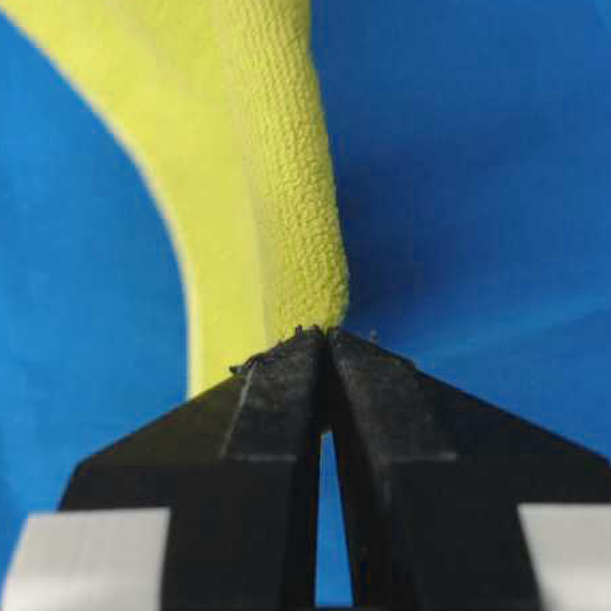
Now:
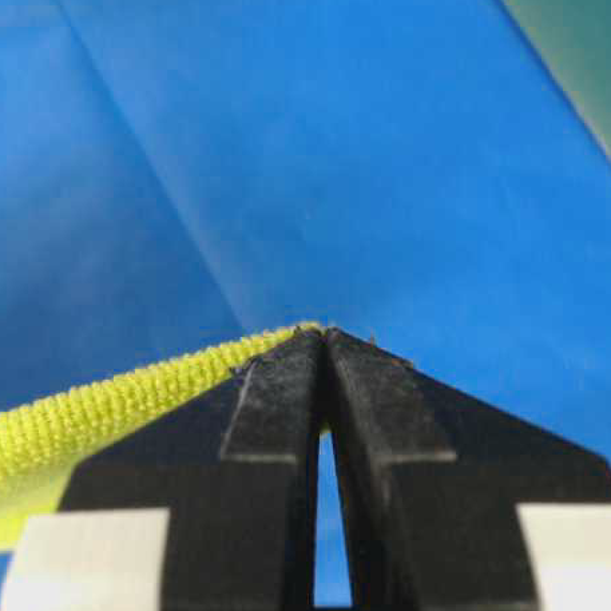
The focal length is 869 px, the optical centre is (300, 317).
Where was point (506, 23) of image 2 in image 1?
out of view
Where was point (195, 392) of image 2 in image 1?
moved
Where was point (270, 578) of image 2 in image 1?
on the gripper
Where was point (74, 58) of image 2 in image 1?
out of view
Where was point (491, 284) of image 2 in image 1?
out of view
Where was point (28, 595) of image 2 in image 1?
on the gripper
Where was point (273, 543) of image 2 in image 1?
on the gripper
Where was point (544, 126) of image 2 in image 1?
out of view
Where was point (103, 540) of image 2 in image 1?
on the gripper
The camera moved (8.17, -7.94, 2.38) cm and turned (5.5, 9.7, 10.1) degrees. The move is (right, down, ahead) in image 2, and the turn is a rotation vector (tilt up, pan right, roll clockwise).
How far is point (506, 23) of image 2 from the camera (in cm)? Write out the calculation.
Same point in image 1: out of view, so can't triangulate
Depth by eye: about 39.2 cm
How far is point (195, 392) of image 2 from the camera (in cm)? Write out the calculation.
Same point in image 1: it moved, so can't triangulate
Depth by eye: about 14.4 cm
